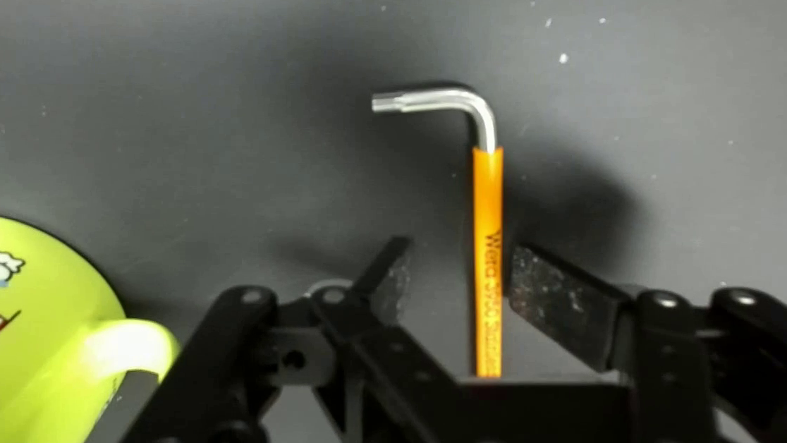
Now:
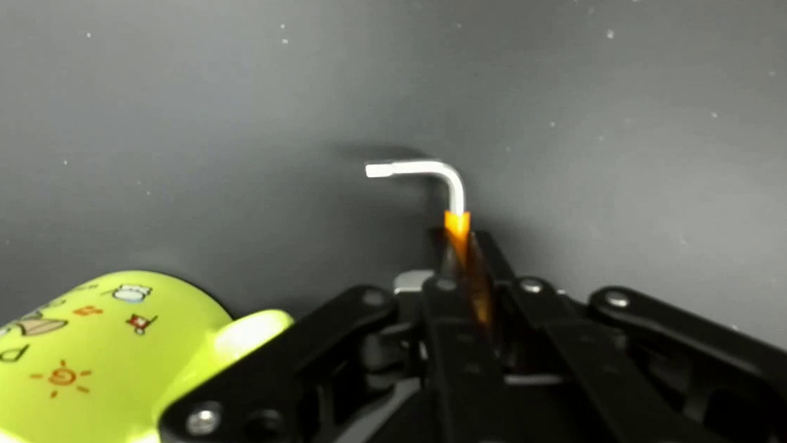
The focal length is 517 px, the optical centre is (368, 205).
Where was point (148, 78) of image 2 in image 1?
out of view
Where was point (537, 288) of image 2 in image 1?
on the gripper
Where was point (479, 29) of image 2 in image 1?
[409, 20]
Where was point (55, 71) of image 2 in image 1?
out of view
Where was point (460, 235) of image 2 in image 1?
moved
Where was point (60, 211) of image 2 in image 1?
out of view
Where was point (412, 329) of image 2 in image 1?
on the gripper
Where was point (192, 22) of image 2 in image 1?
out of view
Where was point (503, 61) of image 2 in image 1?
[431, 66]
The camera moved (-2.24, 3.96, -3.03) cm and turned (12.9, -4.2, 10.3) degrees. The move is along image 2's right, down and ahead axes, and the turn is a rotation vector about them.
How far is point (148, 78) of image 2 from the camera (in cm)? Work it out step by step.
Match in image 1: out of view, so can't triangulate
Estimated depth ≈ 18.3 cm
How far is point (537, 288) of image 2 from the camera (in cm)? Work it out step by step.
Match in image 1: it moves with the camera, so can't triangulate
Estimated depth ≈ 12.7 cm
